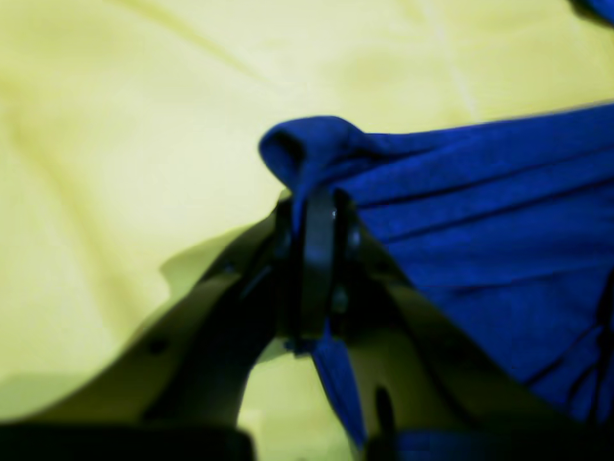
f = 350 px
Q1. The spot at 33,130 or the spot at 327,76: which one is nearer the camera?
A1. spot at 33,130

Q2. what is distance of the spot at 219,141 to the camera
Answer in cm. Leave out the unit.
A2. 18.2

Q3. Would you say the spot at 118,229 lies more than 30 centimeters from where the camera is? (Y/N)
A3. N

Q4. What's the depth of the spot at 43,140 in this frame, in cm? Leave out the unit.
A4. 15.2

